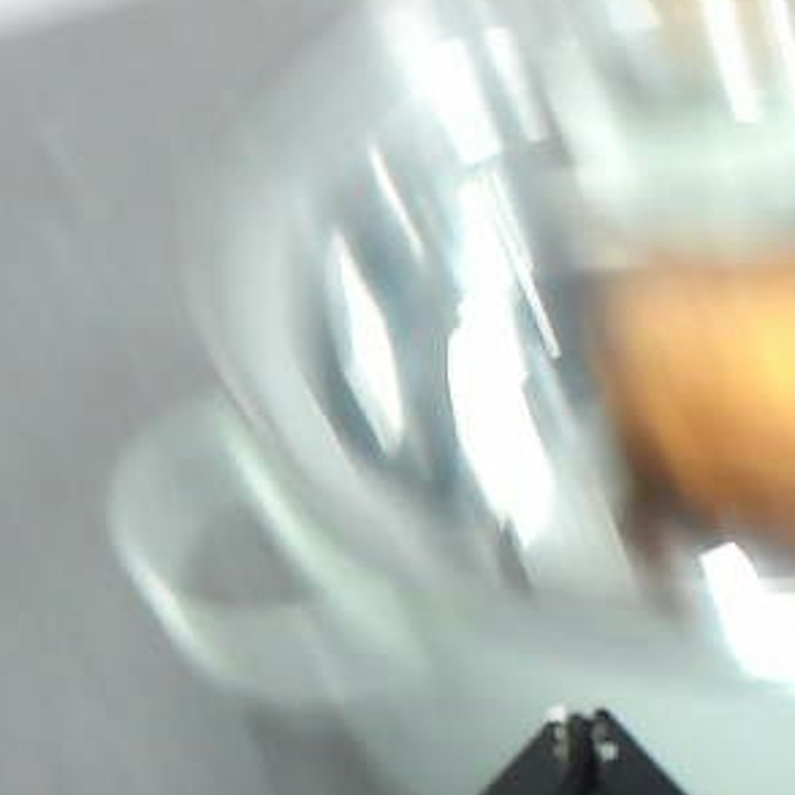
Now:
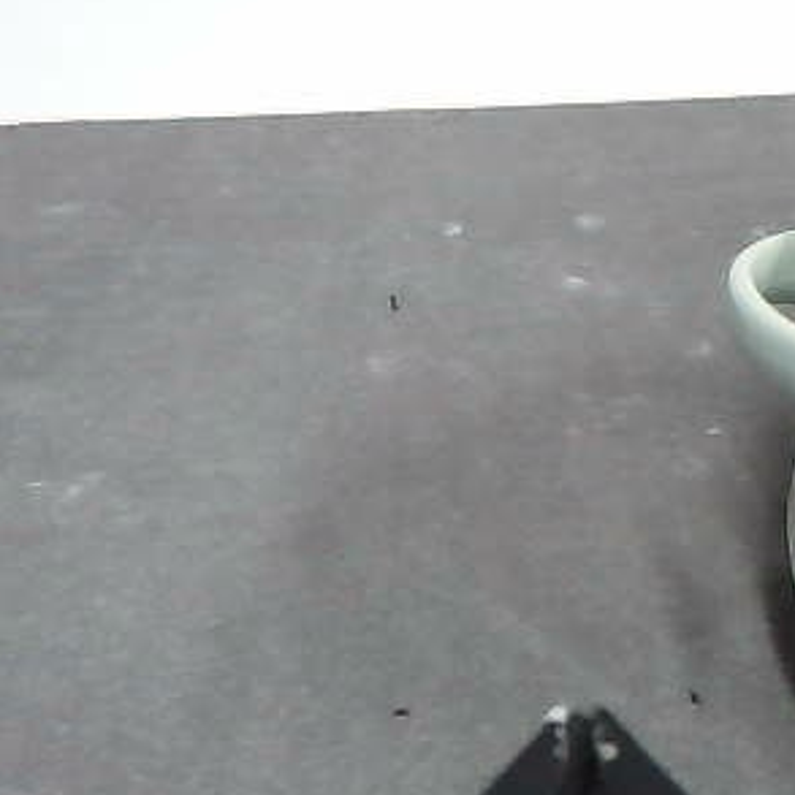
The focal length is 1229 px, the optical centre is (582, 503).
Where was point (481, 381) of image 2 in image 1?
[21, 442]
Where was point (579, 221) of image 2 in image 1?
[81, 194]
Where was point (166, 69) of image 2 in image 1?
out of view
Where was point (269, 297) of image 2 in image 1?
out of view
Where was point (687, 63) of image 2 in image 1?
out of view
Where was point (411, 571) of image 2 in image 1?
out of view
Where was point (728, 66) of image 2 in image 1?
out of view
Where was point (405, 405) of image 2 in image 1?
out of view
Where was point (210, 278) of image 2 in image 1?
out of view
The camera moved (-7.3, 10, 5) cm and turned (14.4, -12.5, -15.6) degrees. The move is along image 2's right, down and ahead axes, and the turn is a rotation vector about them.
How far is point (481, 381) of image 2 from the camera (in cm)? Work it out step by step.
Match in image 1: (21, 442)
Lens distortion: small
Corrected for the turn = (21, 442) rotated by (-14.4, 12.5, 15.6) degrees = (309, 639)
Disparity in y = 639 − 381 = 258 px
Pixels from centre = 639 − 503 = 136 px
Depth = (focal length × move down − pixels from centre × move ahead) ÷ disparity = (1229 × 10 − 136 × 5) ÷ 258 = (12290 − 680) ÷ 258 = 11610 ÷ 258 = 45.0 cm
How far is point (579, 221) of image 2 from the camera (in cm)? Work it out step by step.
Match in image 1: (81, 194)
Lens distortion: small
Corrected for the turn = (81, 194) rotated by (-14.4, 12.5, 15.6) degrees = (434, 438)
Disparity in y = 438 − 221 = 217 px
Pixels from centre = 438 − 503 = -65 px
Depth = (focal length × move down − pixels from centre × move ahead) ÷ disparity = (1229 × 10 − (-65) × 5) ÷ 217 = (12290 − (-325)) ÷ 217 = 12615 ÷ 217 = 58.1 cm
